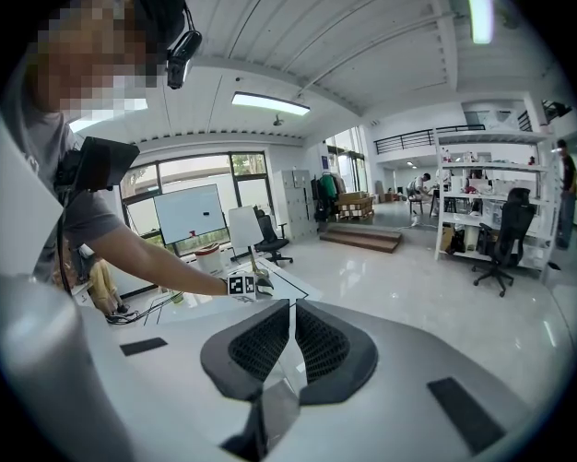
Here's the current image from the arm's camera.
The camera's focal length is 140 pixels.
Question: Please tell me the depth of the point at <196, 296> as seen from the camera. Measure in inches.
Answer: 23.9 inches

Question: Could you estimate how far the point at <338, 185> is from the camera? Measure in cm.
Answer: 416.1 centimetres

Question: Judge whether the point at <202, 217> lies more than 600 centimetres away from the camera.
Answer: nope

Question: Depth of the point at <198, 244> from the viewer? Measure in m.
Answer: 2.925 metres

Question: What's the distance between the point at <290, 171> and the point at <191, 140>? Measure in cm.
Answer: 231.5 centimetres

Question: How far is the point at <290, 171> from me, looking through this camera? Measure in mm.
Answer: 3246 millimetres

